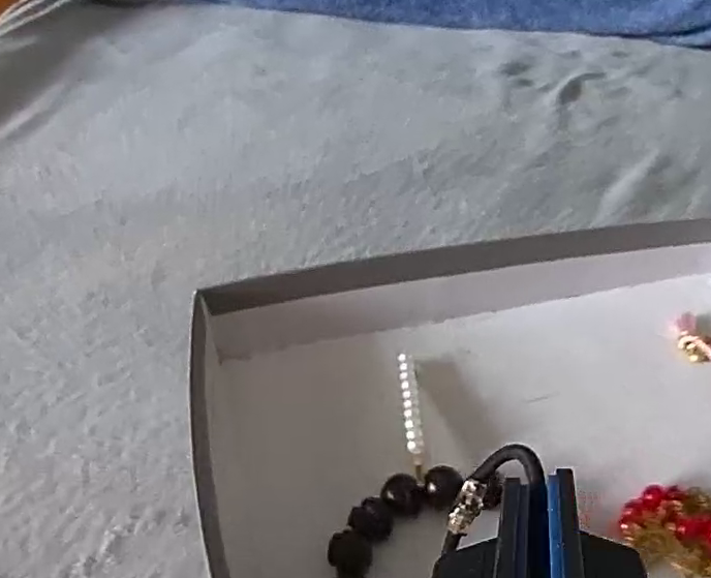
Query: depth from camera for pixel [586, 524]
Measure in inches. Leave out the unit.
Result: 7.6
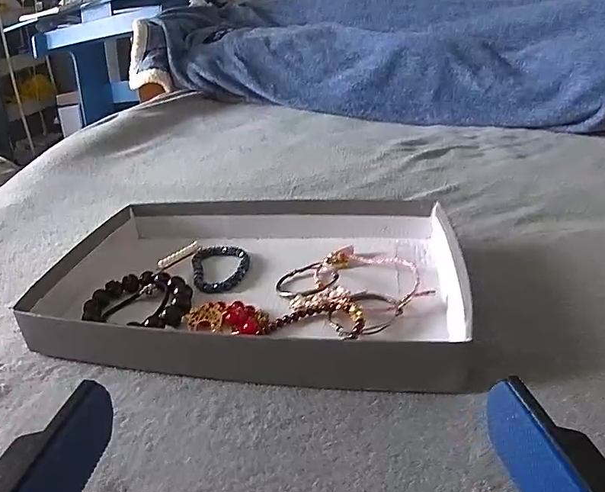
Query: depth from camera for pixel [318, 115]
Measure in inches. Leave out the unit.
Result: 37.0
